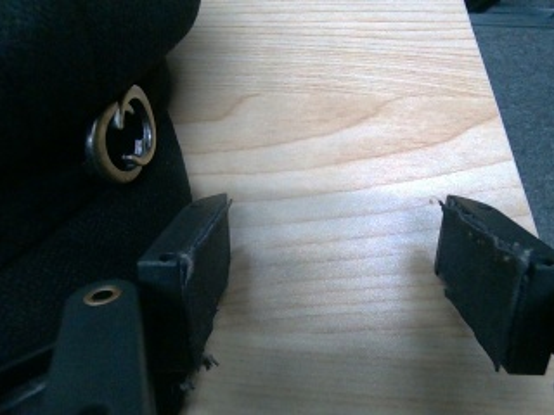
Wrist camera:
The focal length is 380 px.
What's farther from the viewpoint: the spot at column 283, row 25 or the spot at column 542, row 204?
the spot at column 542, row 204
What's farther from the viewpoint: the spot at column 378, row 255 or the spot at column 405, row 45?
the spot at column 405, row 45
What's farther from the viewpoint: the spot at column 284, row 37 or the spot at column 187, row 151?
the spot at column 284, row 37
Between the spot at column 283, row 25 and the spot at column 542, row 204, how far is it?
approx. 85.0 centimeters
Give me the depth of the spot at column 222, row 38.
approx. 19.3 centimeters
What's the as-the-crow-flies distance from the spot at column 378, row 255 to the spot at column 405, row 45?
approx. 11.2 centimeters
